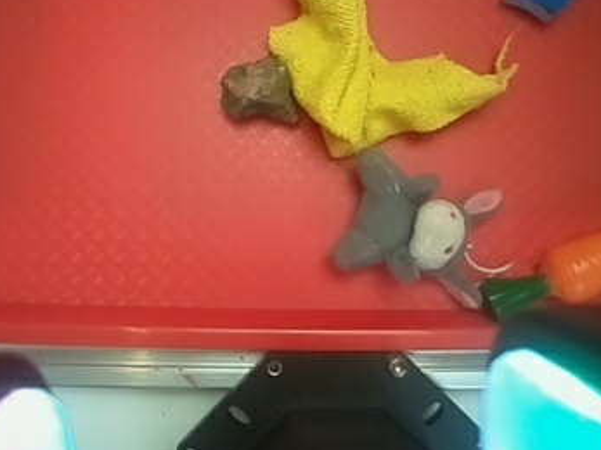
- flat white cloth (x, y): Flat white cloth not found
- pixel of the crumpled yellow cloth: (364, 63)
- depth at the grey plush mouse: 26.6 centimetres
